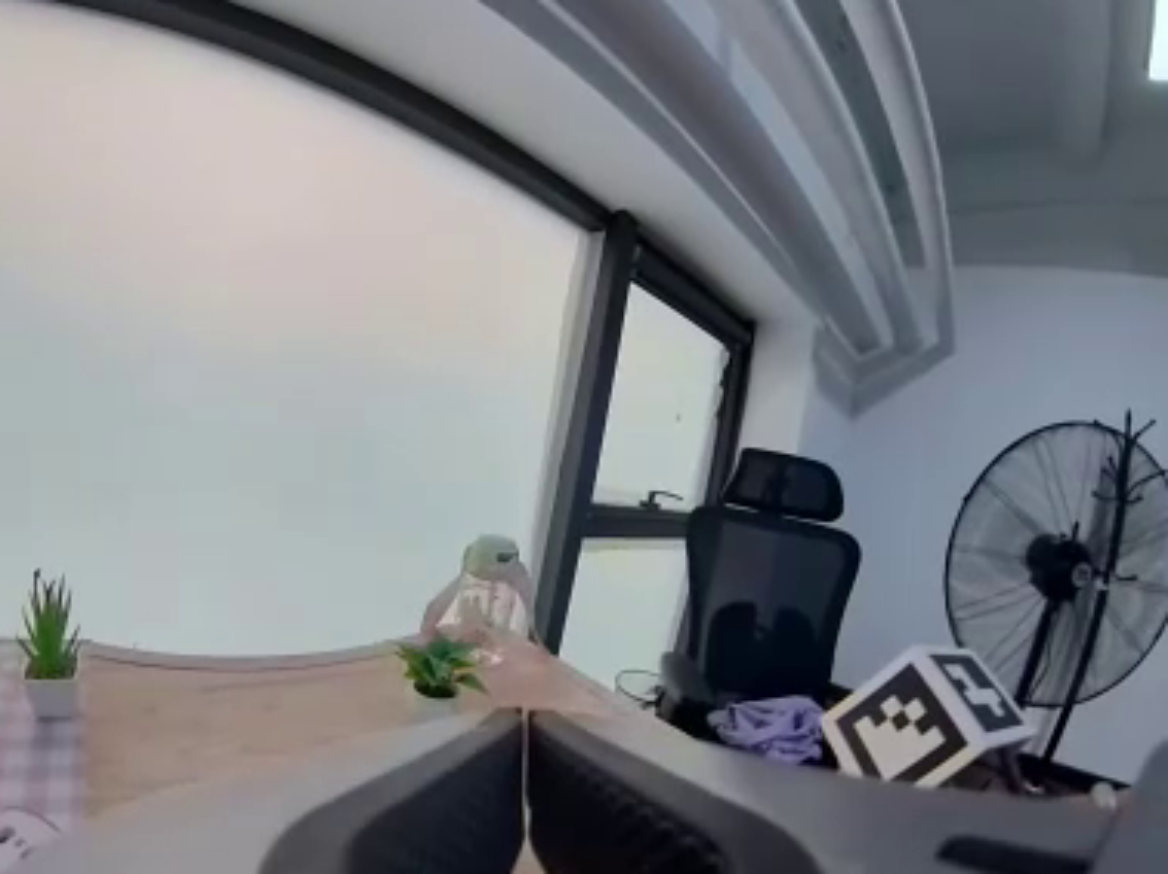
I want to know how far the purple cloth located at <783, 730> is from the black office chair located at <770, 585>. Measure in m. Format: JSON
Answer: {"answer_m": 0.382}
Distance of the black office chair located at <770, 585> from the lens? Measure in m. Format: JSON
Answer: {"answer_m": 1.165}
